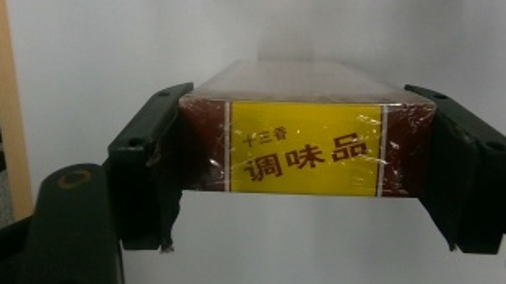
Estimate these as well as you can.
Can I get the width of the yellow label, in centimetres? ~2 cm.
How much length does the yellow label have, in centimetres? ~3 cm.
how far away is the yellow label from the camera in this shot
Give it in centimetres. ~8 cm.
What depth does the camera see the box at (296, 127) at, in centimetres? ~8 cm.
